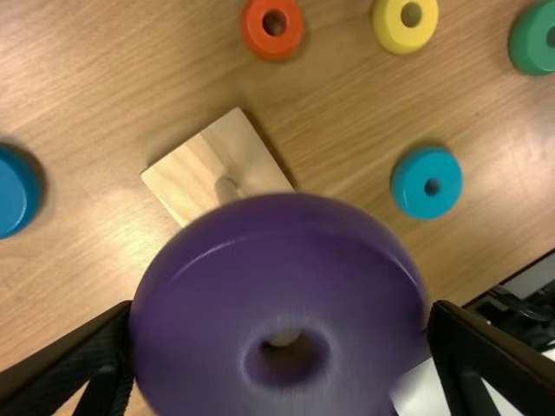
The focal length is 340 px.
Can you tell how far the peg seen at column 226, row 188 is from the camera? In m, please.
0.227 m.
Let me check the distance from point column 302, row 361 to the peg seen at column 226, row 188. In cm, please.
15.5 cm.
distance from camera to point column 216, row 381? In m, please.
0.082 m.
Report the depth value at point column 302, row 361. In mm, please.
88 mm.
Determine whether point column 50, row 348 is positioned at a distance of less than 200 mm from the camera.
Yep.
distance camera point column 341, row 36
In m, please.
0.256 m.
